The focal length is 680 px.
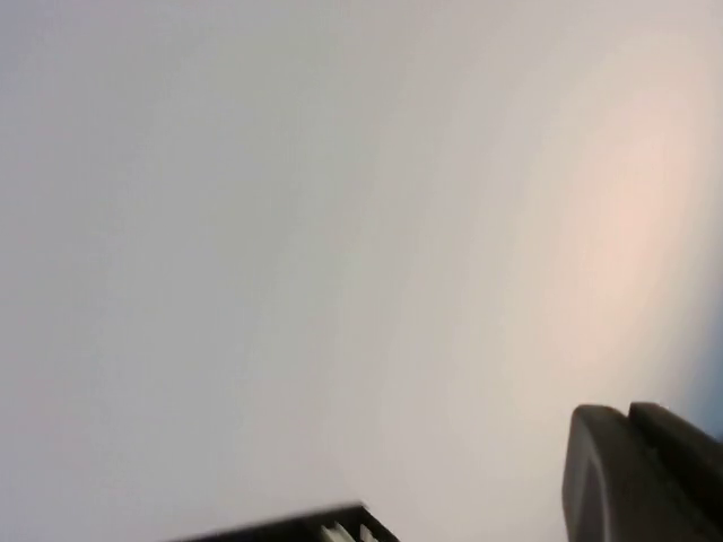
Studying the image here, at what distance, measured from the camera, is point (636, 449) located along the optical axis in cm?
9.2

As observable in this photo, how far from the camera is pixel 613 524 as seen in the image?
0.251ft

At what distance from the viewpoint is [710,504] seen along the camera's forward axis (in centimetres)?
8.5

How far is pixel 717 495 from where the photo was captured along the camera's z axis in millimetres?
85

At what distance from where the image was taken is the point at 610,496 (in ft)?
0.271

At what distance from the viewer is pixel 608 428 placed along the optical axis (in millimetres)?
99

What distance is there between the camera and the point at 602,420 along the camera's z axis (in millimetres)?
103
